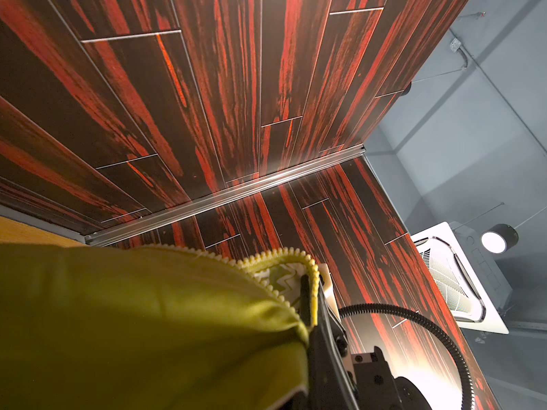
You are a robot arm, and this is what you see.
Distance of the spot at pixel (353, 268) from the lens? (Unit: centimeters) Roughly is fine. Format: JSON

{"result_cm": 75}

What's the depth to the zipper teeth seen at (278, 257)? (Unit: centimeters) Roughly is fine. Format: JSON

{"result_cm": 12}

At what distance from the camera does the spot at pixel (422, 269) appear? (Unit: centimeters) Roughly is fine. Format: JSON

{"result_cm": 76}

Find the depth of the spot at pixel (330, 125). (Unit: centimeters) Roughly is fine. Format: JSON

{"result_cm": 67}

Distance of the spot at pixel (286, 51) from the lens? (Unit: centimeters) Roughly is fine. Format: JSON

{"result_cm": 40}

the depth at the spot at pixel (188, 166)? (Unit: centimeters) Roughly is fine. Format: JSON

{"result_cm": 59}

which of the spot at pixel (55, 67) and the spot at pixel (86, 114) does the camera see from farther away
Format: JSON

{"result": "spot at pixel (86, 114)"}

